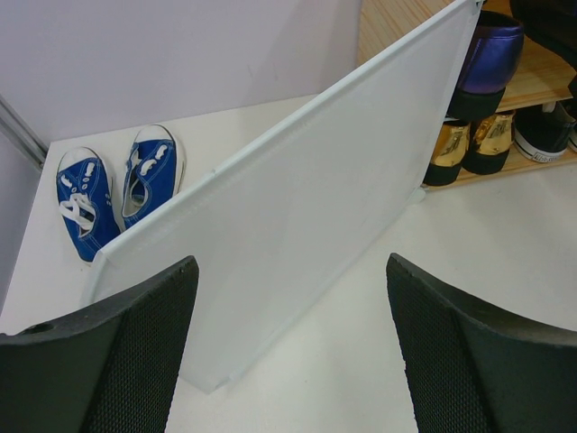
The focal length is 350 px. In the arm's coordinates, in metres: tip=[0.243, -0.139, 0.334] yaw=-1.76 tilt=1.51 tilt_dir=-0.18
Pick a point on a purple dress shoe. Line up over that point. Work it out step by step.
Purple dress shoe: pixel (493, 54)
Spot straight below the gripper: (306, 397)
Error right in the picture ≈ 0.216 m
Error up in the picture ≈ 0.297 m
Picture right, in the arm's axes = (cos(yaw), sin(yaw)) = (cos(-1.76), sin(-1.76)) = (-0.188, -0.982)
Picture up, in the arm's axes = (-sin(yaw), cos(yaw)) = (0.982, -0.188)
Move = error right × picture right + error up × picture up = 0.216 × (-0.188, -0.982) + 0.297 × (0.982, -0.188) = (0.251, -0.268) m
New position = tip + move = (0.243, -0.139) + (0.251, -0.268) = (0.494, -0.407) m
Length of the move = √(0.251² + (-0.268)²) = 0.367 m
Lined up to begin with (within 0.02 m)? 0.367 ≥ 0.02, so no
